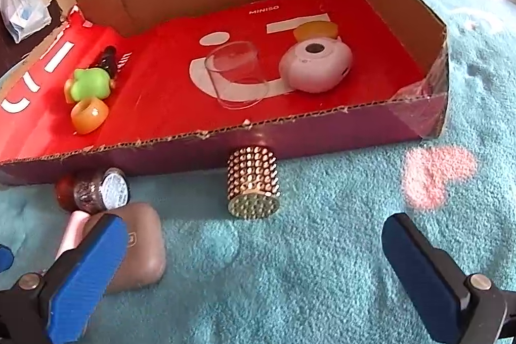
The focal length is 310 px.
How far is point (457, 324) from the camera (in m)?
0.052
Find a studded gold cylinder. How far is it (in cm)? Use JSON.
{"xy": [253, 192], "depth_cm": 14.0}
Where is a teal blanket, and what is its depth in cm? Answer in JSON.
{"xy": [284, 323], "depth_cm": 11.1}
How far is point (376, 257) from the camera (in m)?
0.122
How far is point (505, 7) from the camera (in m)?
0.255
